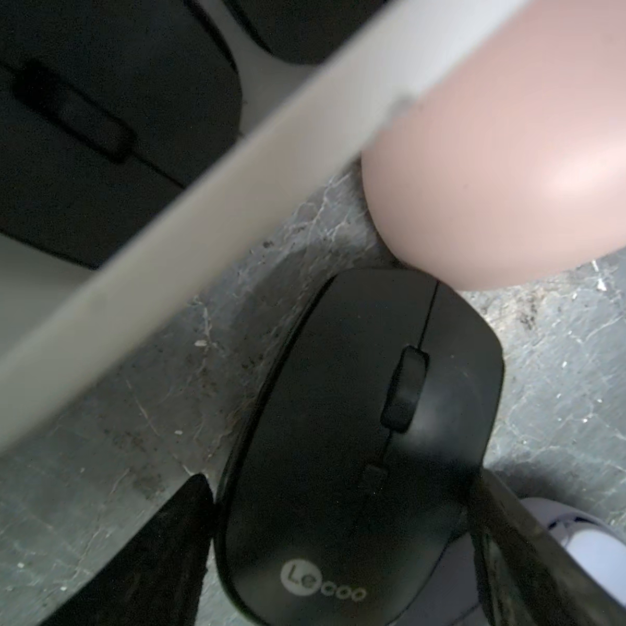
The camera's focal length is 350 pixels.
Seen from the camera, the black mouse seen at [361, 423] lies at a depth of 7.9 centimeters.
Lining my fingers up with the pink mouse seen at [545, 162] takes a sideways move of 3.5 centimeters to the right.
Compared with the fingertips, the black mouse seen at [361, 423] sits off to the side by 0.5 centimeters to the right.
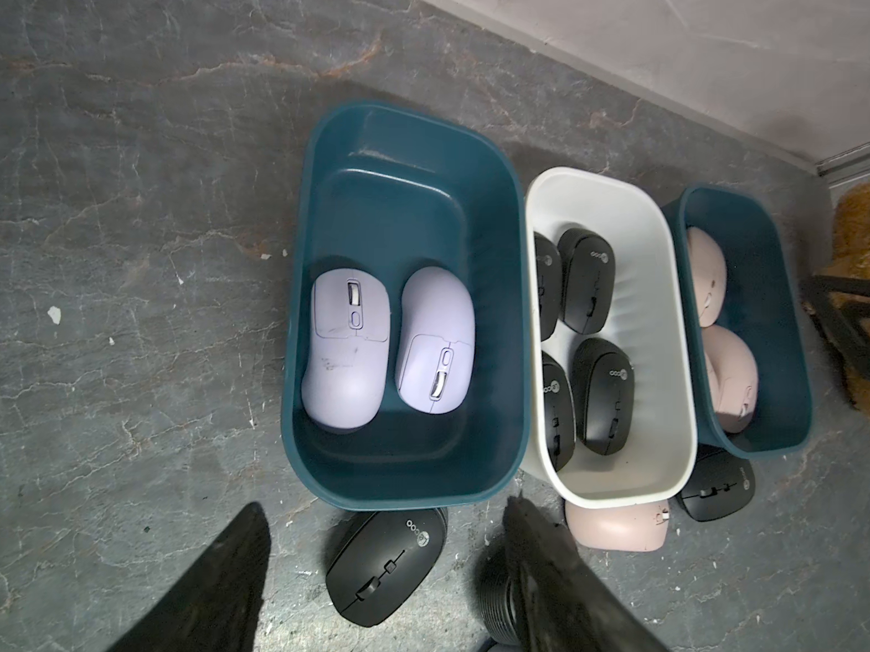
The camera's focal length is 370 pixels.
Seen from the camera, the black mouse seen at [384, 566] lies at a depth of 24.6 centimeters.
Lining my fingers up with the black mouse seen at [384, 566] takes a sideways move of 0.3 centimeters to the left.
